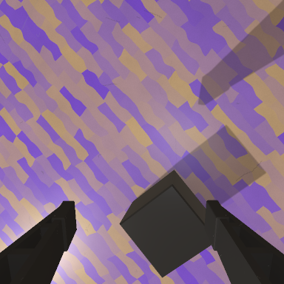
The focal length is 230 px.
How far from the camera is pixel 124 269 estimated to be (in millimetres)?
221

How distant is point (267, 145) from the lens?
0.19 metres

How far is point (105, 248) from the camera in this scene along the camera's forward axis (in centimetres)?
22.2

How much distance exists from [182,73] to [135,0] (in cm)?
7.5

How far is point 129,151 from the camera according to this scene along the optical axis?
0.688ft

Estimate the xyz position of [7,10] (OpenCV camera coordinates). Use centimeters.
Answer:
(-12.8, -12.6, 21.8)

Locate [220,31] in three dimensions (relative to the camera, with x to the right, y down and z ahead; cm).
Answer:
(6.5, -9.1, 18.8)

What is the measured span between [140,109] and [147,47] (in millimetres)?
53

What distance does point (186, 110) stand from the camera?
7.80 inches

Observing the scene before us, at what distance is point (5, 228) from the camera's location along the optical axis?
0.785 feet

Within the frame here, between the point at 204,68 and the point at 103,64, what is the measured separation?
0.09m

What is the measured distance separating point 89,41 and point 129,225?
6.41 inches

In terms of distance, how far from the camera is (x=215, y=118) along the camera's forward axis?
7.67 inches

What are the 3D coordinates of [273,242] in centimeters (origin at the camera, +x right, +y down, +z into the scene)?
(11.3, 8.6, 19.6)

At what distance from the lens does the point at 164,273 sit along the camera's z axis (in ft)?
0.53

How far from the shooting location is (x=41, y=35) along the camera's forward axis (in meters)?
0.21

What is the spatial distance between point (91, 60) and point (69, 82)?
3.0 cm
